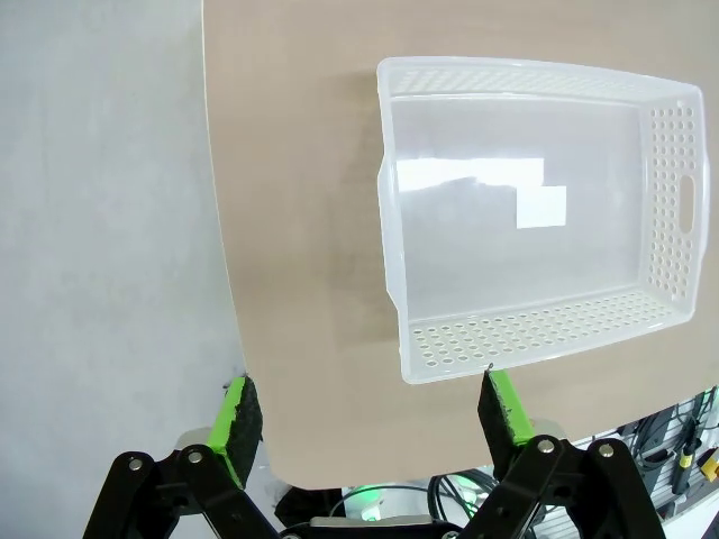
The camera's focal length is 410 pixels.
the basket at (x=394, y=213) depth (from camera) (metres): 0.244
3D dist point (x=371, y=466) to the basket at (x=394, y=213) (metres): 0.276
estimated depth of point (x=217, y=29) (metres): 0.263
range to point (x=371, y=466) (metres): 0.389
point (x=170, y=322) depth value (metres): 1.246
